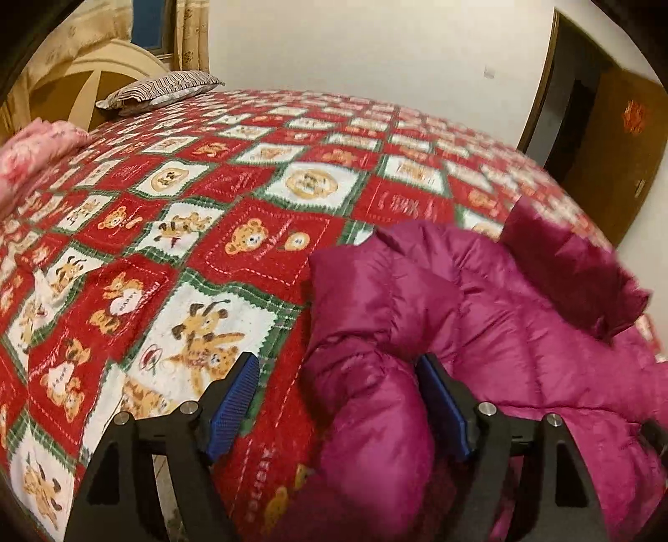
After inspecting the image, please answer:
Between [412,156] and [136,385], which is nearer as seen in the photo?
[136,385]

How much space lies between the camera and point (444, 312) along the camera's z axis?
0.392ft

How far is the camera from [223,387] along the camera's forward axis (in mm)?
81

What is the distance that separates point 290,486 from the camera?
0.254ft

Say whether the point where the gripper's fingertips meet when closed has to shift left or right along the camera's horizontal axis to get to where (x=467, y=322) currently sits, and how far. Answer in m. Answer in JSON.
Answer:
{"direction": "right", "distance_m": 0.069}

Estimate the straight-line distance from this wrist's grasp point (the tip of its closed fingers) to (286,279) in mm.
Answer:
51

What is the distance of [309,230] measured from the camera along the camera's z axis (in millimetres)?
181

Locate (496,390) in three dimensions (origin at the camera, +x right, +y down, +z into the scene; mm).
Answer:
(75, 48, 96)

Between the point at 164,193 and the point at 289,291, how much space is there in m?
0.177

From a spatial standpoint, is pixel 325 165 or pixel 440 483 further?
pixel 325 165

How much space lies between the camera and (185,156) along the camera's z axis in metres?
0.263

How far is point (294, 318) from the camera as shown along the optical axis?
0.131 m

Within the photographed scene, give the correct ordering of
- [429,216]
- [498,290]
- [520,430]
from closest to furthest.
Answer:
1. [520,430]
2. [498,290]
3. [429,216]

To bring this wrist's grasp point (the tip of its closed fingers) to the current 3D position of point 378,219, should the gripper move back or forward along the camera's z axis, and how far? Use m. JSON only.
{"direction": "forward", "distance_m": 0.072}

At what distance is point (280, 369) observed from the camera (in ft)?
0.368

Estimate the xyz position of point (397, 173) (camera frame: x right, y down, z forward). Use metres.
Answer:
(0.073, -0.135, 0.278)

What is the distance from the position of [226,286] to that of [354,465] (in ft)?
0.369

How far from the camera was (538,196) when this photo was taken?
1.265 feet

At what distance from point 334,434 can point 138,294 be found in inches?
5.25

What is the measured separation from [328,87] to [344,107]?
90.0cm

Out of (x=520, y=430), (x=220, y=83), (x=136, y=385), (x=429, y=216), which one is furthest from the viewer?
(x=220, y=83)

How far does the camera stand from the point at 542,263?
0.144m

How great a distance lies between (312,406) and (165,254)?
0.445 ft

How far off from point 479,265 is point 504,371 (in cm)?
7.8

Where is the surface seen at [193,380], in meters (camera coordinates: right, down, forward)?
(-0.064, 0.042, 0.099)

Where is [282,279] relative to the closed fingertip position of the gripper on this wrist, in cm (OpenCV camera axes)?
(-3.0, -3.9, 1.6)

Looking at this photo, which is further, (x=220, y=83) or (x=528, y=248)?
(x=220, y=83)
